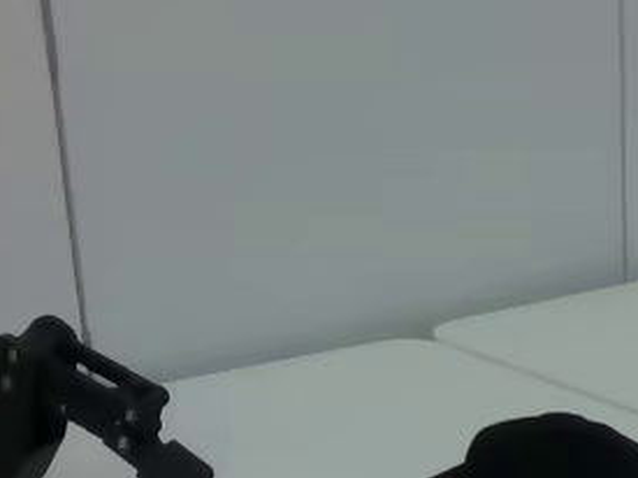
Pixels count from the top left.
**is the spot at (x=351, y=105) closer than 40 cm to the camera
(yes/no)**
no

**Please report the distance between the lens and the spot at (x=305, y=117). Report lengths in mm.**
868

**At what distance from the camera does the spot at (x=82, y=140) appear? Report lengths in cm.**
80.9

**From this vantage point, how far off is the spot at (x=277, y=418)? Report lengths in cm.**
74.9

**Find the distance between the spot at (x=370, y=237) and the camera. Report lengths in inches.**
35.5

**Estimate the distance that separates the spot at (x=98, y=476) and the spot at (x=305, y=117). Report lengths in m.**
0.282

